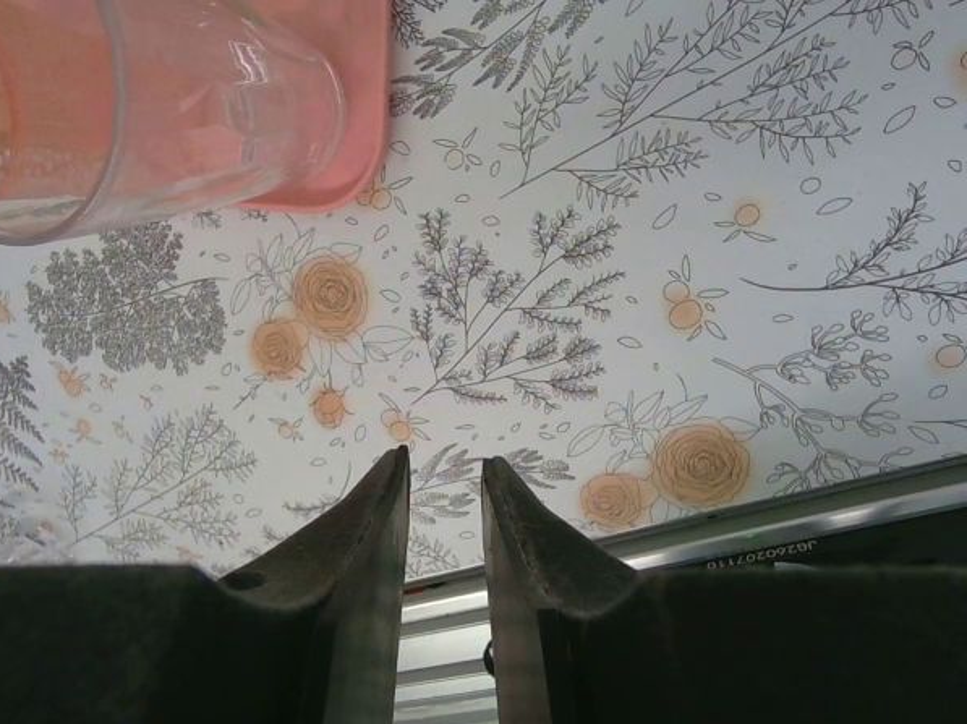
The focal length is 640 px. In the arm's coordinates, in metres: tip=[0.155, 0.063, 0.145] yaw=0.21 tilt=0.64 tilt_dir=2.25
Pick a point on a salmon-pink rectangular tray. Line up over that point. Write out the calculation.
Salmon-pink rectangular tray: pixel (349, 31)
Spot straight below the gripper: (550, 339)
Offset right in the picture: about -0.086 m
Offset up in the picture: about 0.123 m
Picture right, in the arm's axes = (cos(yaw), sin(yaw)) = (cos(0.21), sin(0.21)) = (0.978, 0.208)
Picture up, in the arm's axes = (-sin(yaw), cos(yaw)) = (-0.208, 0.978)
Move = offset right * picture right + offset up * picture up = -0.086 * (0.978, 0.208) + 0.123 * (-0.208, 0.978) = (-0.110, 0.102) m
Goal = tip + move = (0.155, 0.063) + (-0.110, 0.102) = (0.045, 0.165) m
Distance to move = sqrt((-0.110)^2 + 0.102^2) = 0.150 m
Lined up to begin with (within 0.02 m)? 0.150 >= 0.02, so no
